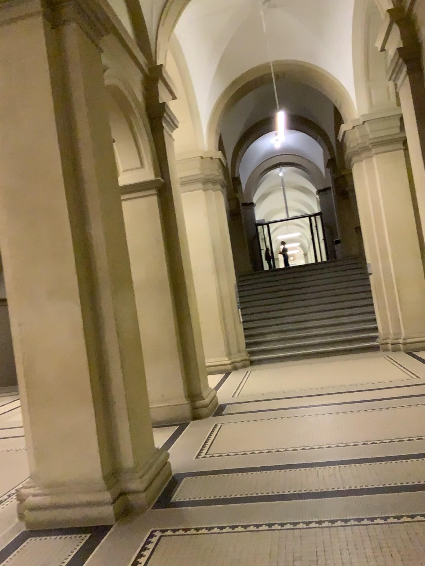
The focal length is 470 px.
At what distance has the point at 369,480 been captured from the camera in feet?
11.4

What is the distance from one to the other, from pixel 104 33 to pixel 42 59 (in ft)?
3.15

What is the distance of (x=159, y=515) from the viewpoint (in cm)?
337

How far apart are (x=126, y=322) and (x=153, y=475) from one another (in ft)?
4.08

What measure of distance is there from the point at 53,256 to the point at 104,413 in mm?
1296

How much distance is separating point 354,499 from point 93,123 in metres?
3.52

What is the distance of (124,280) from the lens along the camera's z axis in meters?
3.95

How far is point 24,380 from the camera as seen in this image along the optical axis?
146 inches

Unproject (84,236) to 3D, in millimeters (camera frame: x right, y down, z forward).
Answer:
(-1024, -324, 3795)

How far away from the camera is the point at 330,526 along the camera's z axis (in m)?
2.91

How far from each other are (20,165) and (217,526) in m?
3.04

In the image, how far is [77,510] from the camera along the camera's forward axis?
3.47 metres

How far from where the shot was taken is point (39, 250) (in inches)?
145

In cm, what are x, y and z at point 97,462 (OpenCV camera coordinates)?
(-86, 140, 357)

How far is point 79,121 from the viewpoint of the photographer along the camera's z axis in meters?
3.87

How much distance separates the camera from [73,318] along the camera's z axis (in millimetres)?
3637

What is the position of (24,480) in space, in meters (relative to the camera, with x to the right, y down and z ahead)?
(-1.53, 1.66, 3.85)

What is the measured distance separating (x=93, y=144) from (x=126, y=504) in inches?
112
